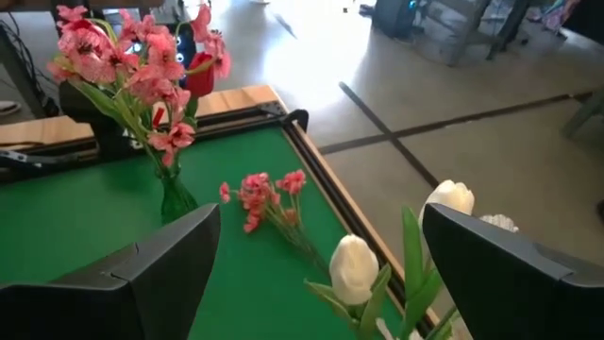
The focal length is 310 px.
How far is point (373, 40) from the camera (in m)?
3.235
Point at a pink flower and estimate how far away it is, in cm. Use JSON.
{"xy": [293, 182], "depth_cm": 59.8}
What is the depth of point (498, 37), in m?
3.110
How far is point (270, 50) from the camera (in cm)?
287.8
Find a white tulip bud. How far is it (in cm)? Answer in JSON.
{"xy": [353, 264], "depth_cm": 17.4}
